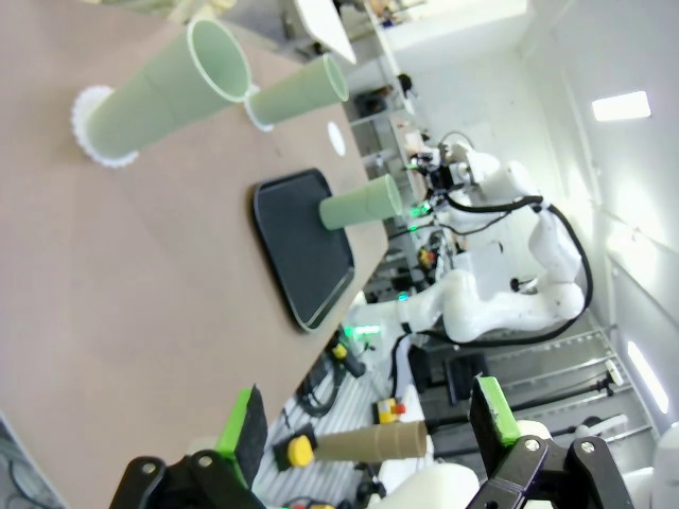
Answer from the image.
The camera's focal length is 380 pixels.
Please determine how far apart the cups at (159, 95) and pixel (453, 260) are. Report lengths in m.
2.72 m
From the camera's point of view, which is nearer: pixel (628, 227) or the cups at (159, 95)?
The cups at (159, 95)
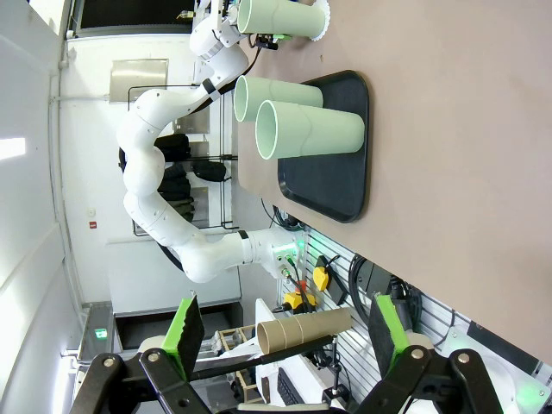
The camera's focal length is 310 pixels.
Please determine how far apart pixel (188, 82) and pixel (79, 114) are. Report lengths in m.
1.65 m
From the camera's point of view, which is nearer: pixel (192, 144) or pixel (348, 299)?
Pixel (348, 299)
